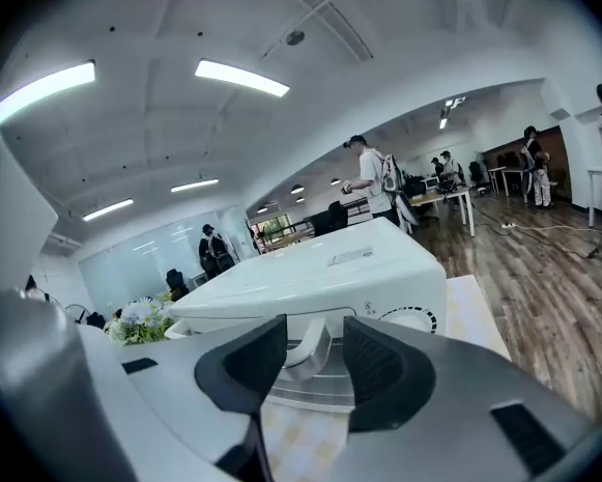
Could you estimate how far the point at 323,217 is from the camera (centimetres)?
196 centimetres
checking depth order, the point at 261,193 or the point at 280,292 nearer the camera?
The point at 280,292
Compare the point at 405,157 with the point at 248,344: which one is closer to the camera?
The point at 248,344
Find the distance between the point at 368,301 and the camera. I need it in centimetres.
10 centimetres
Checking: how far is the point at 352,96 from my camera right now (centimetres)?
220 centimetres
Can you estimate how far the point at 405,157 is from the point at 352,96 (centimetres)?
209 centimetres
